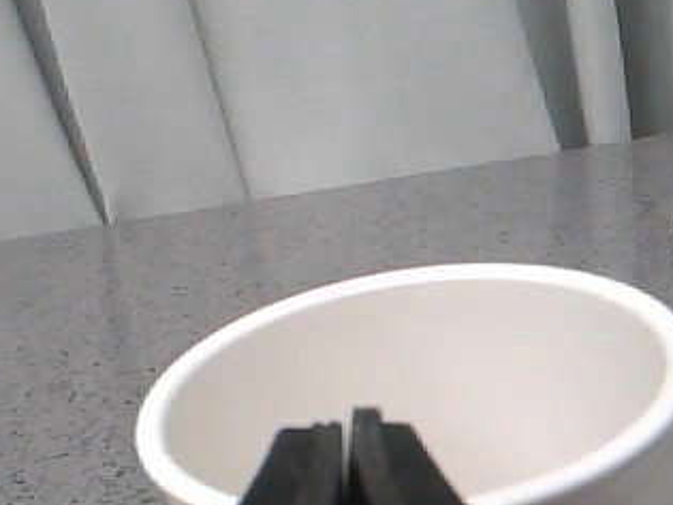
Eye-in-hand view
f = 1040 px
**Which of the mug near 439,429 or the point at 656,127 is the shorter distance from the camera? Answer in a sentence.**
When the mug near 439,429 and the point at 656,127 are compared by distance to the camera, the closer is the mug near 439,429.

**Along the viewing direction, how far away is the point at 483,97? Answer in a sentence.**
In camera coordinates, the point at 483,97 has a depth of 62.2 centimeters.

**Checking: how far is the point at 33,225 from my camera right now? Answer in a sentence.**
The point at 33,225 lies at roughly 65.1 centimeters from the camera.

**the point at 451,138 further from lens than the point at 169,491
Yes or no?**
yes

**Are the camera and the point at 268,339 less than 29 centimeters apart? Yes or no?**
yes

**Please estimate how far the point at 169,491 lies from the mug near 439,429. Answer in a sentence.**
Between the point at 169,491 and the mug near 439,429, the distance is 8.7 centimeters.

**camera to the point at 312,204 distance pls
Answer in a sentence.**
Relative to the camera, the point at 312,204 sits at a depth of 60.8 centimeters.

